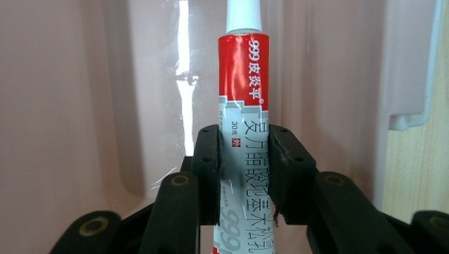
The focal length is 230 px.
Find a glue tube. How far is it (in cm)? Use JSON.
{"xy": [244, 230], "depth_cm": 9.7}
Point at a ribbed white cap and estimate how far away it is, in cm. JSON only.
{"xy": [250, 18], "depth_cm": 9.4}
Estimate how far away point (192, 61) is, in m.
0.19
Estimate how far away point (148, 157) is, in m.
0.20
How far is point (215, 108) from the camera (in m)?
0.19
